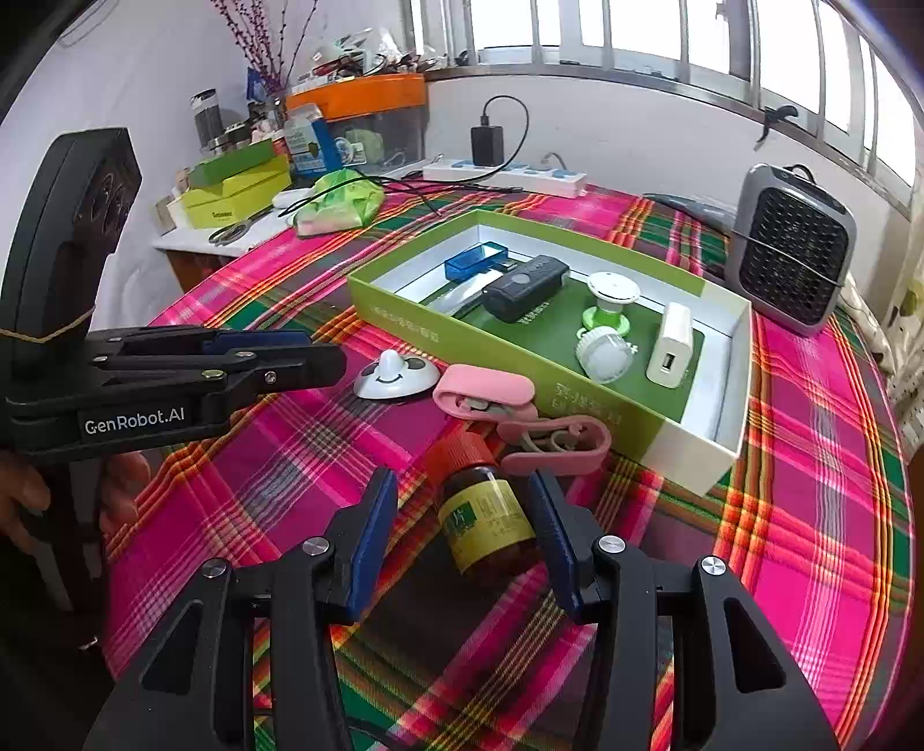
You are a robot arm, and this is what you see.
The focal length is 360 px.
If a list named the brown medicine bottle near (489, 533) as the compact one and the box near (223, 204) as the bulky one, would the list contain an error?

no

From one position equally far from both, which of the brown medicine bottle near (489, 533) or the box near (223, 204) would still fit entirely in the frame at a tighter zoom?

the brown medicine bottle

